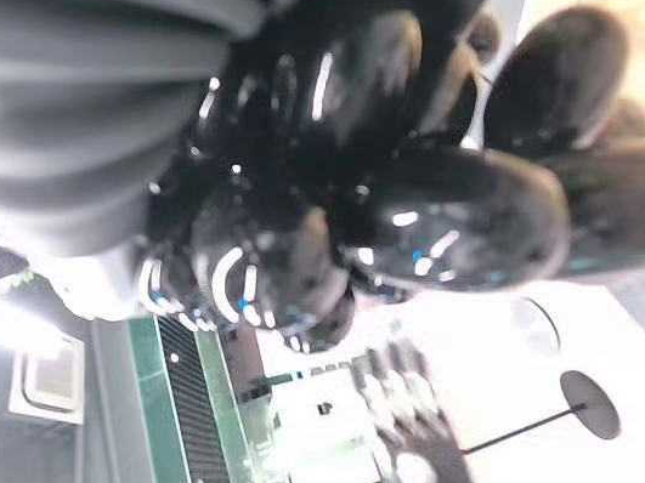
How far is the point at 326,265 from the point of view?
0.235 feet

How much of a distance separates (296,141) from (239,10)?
0.93 inches

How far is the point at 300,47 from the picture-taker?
65 millimetres

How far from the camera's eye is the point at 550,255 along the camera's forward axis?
0.223 ft

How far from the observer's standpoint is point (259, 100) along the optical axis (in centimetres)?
7.6

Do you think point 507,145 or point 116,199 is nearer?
point 116,199

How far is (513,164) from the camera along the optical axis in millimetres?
67

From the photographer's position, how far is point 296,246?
6.7cm

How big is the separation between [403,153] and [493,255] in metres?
0.024

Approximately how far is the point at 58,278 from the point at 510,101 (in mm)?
112

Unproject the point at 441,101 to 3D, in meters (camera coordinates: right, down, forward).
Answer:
(0.023, -0.027, 0.080)

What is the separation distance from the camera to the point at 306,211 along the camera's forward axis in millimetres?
69

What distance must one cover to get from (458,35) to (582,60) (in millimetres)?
23

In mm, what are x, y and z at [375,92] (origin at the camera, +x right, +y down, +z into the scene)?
(9, -24, 66)

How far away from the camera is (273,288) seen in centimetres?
6.8

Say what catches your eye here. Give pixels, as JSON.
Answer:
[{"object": "black grapes", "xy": [394, 203]}]
